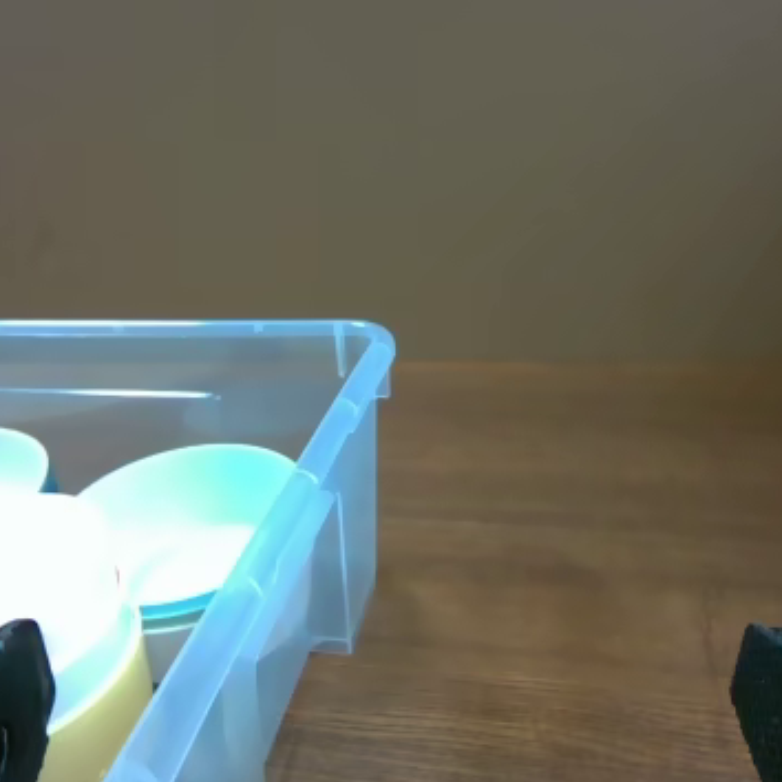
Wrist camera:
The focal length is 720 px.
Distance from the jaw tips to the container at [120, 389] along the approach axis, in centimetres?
Still 28.2 cm.

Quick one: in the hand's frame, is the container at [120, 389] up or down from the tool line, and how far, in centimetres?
It's 8.8 cm down in the gripper's frame.

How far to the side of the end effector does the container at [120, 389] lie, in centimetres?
Best guess: 16.0 cm left.

